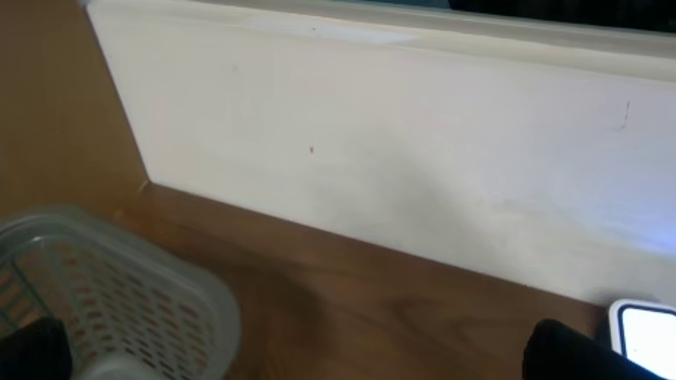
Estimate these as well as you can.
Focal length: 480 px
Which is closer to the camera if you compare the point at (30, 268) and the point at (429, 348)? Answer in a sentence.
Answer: Between the point at (30, 268) and the point at (429, 348), the one more in the foreground is the point at (30, 268).
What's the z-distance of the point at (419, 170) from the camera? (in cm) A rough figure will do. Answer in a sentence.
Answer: The distance from the camera to the point at (419, 170) comes out to 67 cm.
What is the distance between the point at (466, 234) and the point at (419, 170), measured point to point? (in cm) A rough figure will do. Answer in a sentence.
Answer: Going straight from the point at (466, 234) to the point at (419, 170) covers 13 cm.
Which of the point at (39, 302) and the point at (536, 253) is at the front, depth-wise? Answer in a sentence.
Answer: Between the point at (39, 302) and the point at (536, 253), the lens is nearest to the point at (39, 302).
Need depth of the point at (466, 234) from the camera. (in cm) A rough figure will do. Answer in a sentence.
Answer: The point at (466, 234) sits 72 cm from the camera.
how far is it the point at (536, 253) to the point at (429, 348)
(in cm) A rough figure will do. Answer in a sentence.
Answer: The 3D distance between the point at (536, 253) and the point at (429, 348) comes to 20 cm.
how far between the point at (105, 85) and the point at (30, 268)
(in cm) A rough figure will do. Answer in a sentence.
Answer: The direct distance between the point at (105, 85) and the point at (30, 268) works out to 36 cm.
